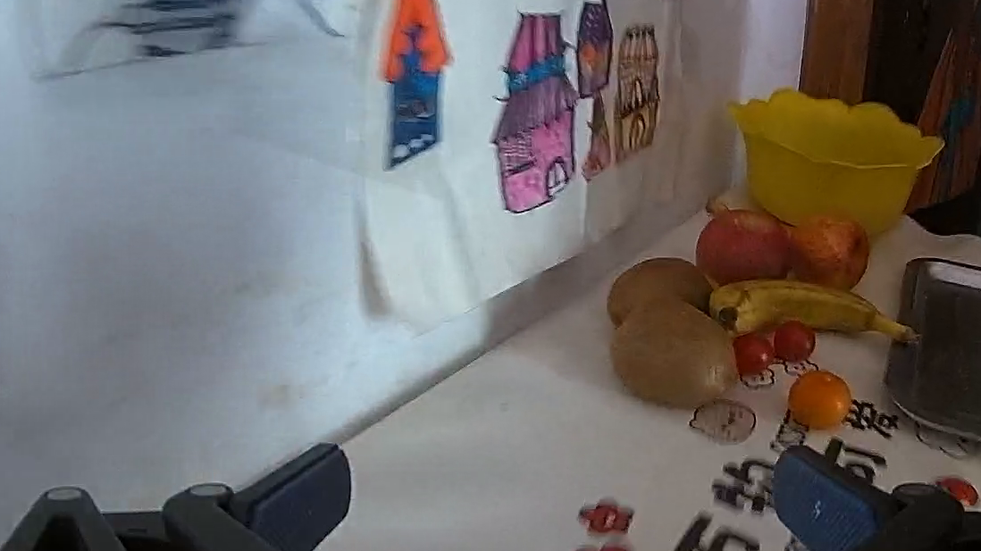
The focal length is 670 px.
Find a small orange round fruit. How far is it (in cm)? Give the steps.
Position in the image: (818, 399)
Edges: (805, 427), (834, 374)
Size in the image = √((834 − 805)² + (427 − 374)²) = 60 px
Actual size ≈ 3.1 cm
Depth = focal length × actual size / size in the image = 670 × 3.1 / 60 = 34.6 cm
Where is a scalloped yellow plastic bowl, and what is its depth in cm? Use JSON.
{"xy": [834, 167], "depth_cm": 53.9}
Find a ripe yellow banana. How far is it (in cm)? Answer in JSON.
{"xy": [812, 307], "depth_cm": 41.4}
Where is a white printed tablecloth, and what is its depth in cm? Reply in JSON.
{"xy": [486, 475], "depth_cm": 28.0}
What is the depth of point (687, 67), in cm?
56.7
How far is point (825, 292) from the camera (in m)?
0.42
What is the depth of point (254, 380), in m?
0.24
